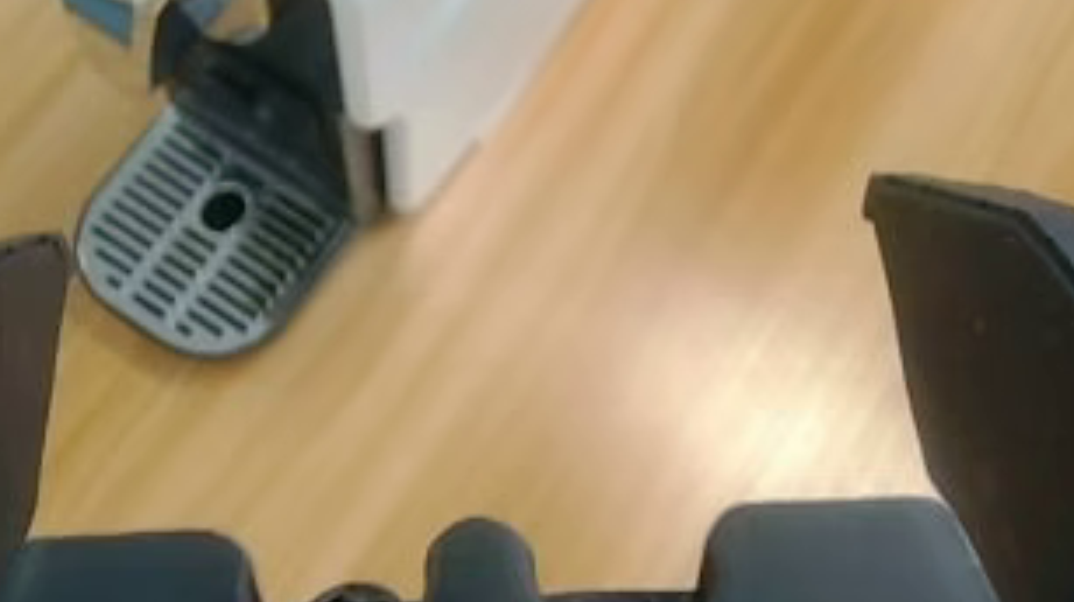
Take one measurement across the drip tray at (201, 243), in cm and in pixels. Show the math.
True size ≈ 7.9 cm
Opposite edges: (107, 186), (294, 303)
Size in the image = √((294 - 107)² + (303 - 186)²) = 221 px
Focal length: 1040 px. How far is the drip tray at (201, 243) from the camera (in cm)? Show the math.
Depth = focal length · true size / size in the image = 1040 · 7.9 / 221 = 37.2 cm
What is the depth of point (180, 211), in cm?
36.8
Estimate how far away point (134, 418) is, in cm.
37.2
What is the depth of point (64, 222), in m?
0.389
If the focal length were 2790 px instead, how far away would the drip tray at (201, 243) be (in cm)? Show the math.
Depth = focal length · true size / size in the image = 2790 · 7.9 / 221 = 99.7 cm
